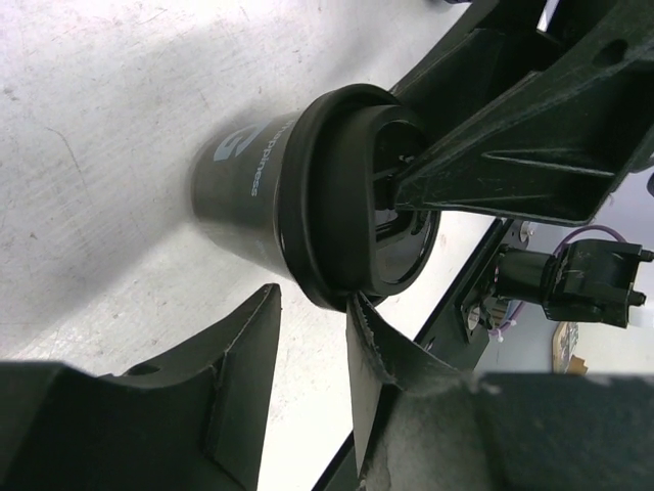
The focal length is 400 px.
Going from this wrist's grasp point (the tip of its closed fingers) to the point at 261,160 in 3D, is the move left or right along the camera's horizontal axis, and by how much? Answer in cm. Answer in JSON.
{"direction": "left", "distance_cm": 1.9}

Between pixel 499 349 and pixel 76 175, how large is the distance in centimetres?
56.2

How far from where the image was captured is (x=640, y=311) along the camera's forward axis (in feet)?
1.19

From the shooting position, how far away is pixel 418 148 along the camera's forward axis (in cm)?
15.9

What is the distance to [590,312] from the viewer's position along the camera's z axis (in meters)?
0.39

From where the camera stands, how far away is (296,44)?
9.33 inches

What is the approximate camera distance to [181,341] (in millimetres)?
213

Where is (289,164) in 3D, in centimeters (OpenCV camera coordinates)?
(-1.1, -2.7, 12.7)

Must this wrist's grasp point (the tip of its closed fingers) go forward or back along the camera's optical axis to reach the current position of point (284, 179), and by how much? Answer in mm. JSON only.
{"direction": "back", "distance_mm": 22}

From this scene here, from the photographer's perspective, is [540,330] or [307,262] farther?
[540,330]

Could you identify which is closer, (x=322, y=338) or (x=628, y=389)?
(x=628, y=389)

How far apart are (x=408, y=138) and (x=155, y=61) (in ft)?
0.40

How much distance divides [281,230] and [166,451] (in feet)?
0.28

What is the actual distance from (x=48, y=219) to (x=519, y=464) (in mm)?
186

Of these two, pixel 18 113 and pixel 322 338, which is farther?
pixel 322 338

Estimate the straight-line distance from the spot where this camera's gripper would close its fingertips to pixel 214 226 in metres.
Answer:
0.07

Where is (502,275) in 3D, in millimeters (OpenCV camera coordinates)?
(210, 30, 473)

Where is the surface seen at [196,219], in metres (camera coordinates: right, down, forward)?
(-0.066, -0.016, 0.208)

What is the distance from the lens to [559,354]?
31.85 inches

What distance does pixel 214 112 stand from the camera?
0.677 feet

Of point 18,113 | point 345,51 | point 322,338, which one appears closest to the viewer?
point 18,113

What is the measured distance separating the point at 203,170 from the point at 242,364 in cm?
13.4

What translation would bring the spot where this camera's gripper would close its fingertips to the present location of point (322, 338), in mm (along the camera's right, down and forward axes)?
(3, 47, 144)

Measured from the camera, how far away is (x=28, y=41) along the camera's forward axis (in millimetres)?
149

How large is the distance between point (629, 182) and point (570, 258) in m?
0.34

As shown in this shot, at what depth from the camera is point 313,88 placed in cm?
25.1

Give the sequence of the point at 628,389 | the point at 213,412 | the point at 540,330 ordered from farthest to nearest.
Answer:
1. the point at 540,330
2. the point at 213,412
3. the point at 628,389
